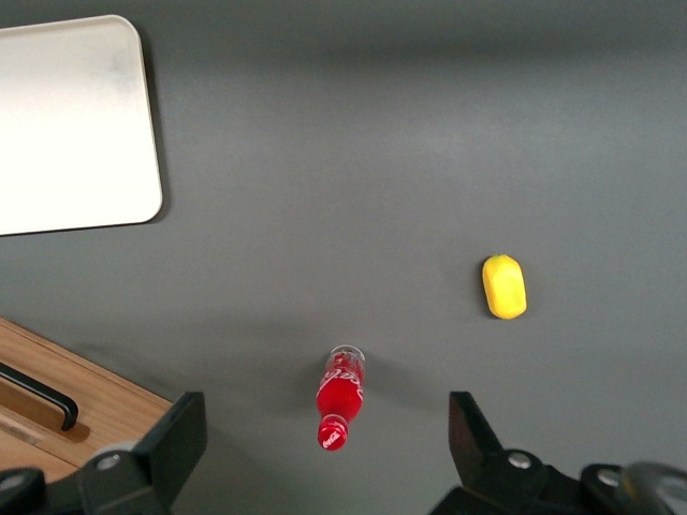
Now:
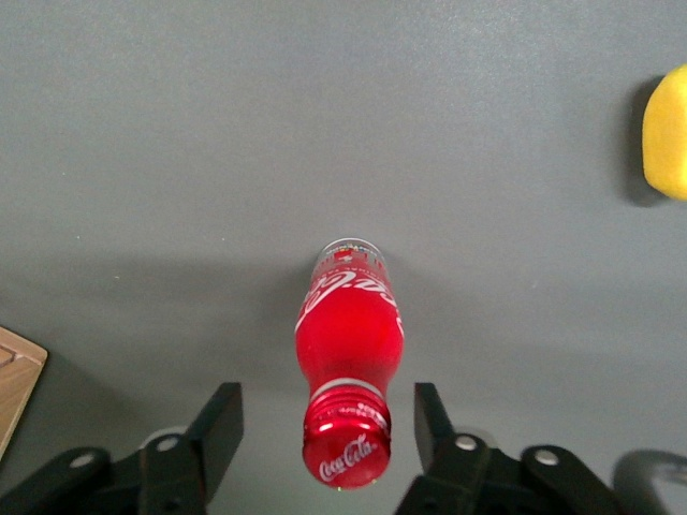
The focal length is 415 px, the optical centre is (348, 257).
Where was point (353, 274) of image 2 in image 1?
[340, 370]
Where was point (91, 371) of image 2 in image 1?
[212, 424]
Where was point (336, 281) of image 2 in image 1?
[332, 374]
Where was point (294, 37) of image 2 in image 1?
[308, 252]
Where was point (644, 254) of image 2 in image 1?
[503, 341]
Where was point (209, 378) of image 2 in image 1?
[275, 424]
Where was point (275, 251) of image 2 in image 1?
[306, 354]
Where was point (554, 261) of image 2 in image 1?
[454, 348]
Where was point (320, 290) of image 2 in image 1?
[325, 379]
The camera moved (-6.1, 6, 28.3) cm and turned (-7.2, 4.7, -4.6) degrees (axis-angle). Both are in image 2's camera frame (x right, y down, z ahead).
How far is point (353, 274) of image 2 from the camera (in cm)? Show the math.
In image 1: (340, 370)
Lens distortion: small
Corrected for the turn = (340, 370) rotated by (7.2, -4.7, 4.6) degrees = (300, 314)
Shift in x = 300 - 353 = -53 px
Pixels from centre = 300 - 348 = -48 px
Depth = (focal length * move right - pixels from centre * move ahead) / shift = (415 * (-6.1) - (-48) * 28.3) / (-53) = (-2531.5 - (-1358.4)) / (-53) = -1173.1 / (-53) = 22.1 cm
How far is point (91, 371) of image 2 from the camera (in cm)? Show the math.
In image 1: (212, 424)
Lens distortion: small
Corrected for the turn = (212, 424) rotated by (7.2, -4.7, 4.6) degrees = (169, 358)
Shift in x = 169 - 91 = 78 px
Pixels from centre = 169 - 348 = -179 px
Depth = (focal length * move right - pixels from centre * move ahead) / shift = (415 * (-6.1) - (-179) * 28.3) / 78 = (-2531.5 - (-5065.7)) / 78 = 2534.2 / 78 = 32.5 cm
